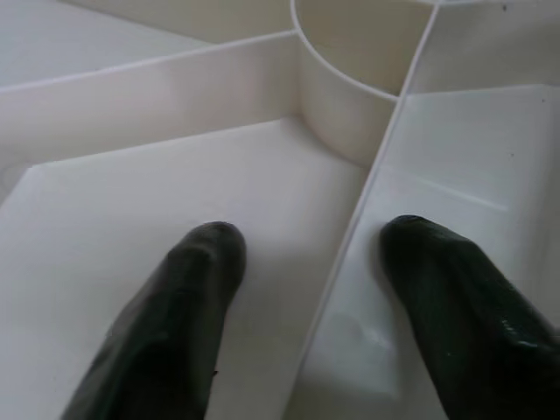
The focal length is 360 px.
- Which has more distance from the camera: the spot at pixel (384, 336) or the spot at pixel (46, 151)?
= spot at pixel (46, 151)
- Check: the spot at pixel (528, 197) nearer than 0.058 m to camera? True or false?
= false
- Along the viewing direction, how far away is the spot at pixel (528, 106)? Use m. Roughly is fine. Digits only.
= 0.12
